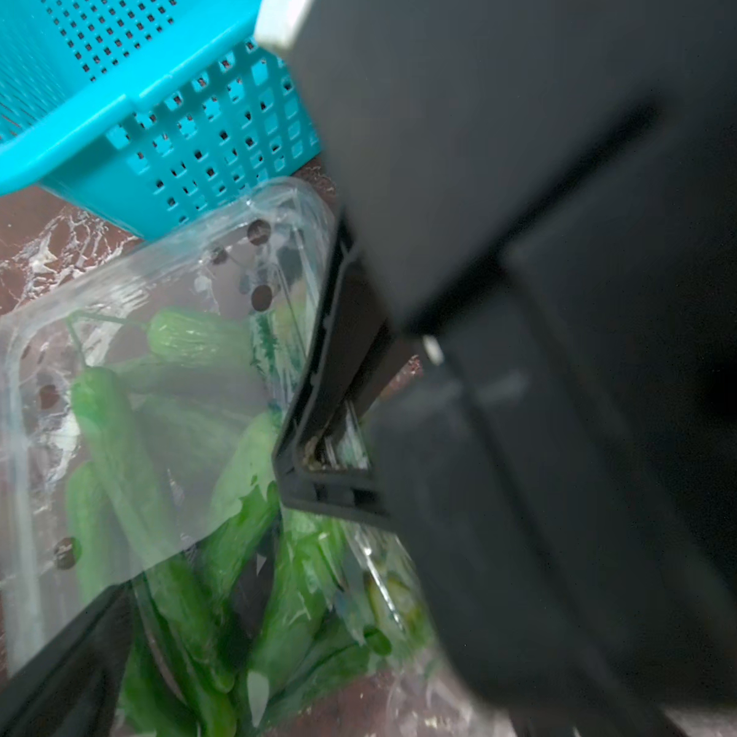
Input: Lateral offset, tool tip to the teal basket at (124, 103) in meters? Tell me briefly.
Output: About 0.050 m to the left.
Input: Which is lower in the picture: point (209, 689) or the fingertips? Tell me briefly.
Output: Point (209, 689) is lower in the picture.
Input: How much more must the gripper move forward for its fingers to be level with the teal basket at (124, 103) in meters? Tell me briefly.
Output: Roughly 0.068 m ahead of the tips.
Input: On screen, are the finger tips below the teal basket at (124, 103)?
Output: Yes.
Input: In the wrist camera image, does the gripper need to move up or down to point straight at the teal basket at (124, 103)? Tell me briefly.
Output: Up from the camera's view.
